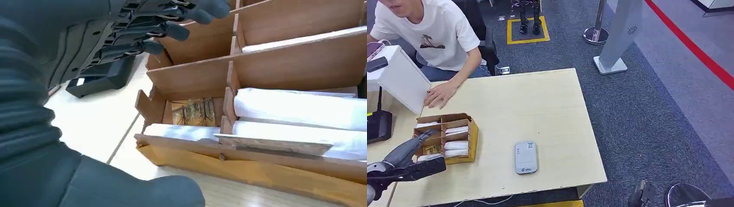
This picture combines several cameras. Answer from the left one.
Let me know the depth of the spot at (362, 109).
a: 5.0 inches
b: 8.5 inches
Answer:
a
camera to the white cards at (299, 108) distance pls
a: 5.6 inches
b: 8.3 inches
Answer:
a
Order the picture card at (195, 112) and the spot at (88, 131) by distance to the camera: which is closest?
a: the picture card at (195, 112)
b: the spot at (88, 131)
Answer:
a
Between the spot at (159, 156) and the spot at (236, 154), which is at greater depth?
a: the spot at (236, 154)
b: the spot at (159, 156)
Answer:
b
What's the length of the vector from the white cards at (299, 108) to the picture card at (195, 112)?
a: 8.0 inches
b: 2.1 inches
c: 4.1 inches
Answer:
c
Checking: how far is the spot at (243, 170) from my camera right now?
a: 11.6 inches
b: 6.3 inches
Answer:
b
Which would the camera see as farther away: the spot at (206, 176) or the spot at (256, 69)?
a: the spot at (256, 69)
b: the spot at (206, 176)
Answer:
b
